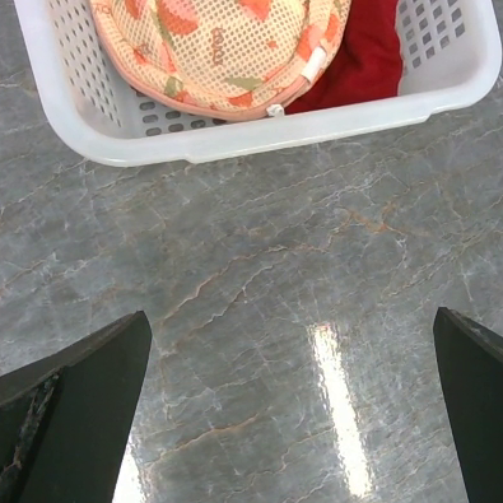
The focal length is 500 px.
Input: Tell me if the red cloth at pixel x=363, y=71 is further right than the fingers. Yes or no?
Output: Yes.
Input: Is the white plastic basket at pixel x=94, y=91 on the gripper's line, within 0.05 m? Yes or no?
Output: No.
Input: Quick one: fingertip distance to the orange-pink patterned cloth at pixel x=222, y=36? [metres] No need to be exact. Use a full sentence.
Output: From the fingertips, the distance to the orange-pink patterned cloth at pixel x=222, y=36 comes to 0.24 m.
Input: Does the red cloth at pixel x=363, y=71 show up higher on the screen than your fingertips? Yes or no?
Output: Yes.
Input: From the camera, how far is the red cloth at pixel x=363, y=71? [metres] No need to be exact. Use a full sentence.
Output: Along the camera's viewing axis, the red cloth at pixel x=363, y=71 is 0.34 m out.
